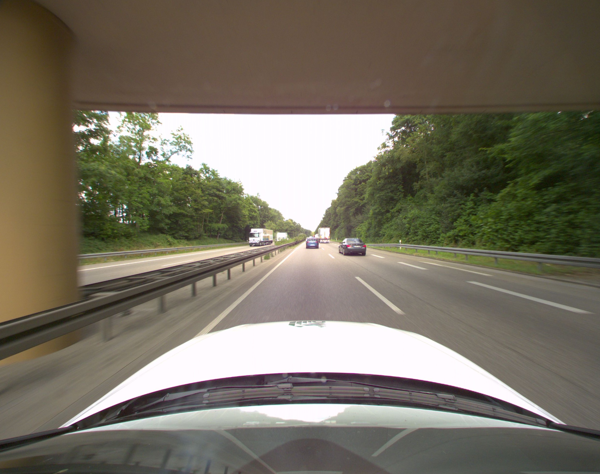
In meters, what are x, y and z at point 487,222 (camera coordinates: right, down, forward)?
(11.71, -0.85, 14.35)

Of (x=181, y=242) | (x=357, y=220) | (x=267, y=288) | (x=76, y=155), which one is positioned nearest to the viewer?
(x=76, y=155)

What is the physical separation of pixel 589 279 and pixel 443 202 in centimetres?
1432

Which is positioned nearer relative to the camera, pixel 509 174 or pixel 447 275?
pixel 447 275

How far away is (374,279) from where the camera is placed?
26.0 ft

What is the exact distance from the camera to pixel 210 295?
20.1 ft

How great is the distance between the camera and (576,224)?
385 inches

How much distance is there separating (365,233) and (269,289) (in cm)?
4091

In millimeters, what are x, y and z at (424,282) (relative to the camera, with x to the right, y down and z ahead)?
(4026, 1531, 7504)

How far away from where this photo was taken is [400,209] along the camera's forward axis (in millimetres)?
33060

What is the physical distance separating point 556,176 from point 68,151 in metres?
21.0

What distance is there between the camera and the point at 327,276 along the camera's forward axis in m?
8.81

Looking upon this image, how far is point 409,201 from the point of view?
3078 cm

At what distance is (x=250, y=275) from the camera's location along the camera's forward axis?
920 centimetres

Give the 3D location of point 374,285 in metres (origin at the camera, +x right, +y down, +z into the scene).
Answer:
(2.21, 1.55, 7.06)

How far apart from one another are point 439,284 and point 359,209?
172 feet

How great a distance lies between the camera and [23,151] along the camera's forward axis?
9.74 feet

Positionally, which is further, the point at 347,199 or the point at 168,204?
the point at 347,199

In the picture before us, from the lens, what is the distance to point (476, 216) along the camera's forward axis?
15.6 meters

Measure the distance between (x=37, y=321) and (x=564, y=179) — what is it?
20954 mm

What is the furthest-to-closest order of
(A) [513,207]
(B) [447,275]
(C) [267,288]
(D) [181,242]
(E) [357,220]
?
(E) [357,220]
(D) [181,242]
(A) [513,207]
(B) [447,275]
(C) [267,288]

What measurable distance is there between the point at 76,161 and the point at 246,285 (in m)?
4.88

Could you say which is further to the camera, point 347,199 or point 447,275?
point 347,199
